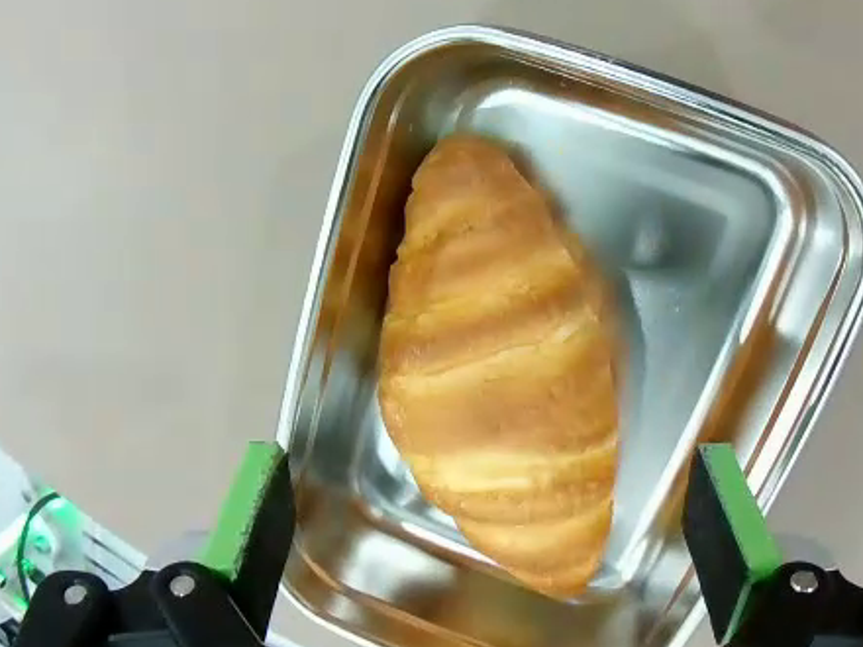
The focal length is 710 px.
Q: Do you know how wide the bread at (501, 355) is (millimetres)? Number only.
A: 66
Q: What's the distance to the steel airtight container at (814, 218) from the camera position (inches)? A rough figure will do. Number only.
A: 7
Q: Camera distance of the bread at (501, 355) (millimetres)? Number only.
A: 180
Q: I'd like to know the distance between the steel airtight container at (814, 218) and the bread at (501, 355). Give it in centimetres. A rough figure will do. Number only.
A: 9
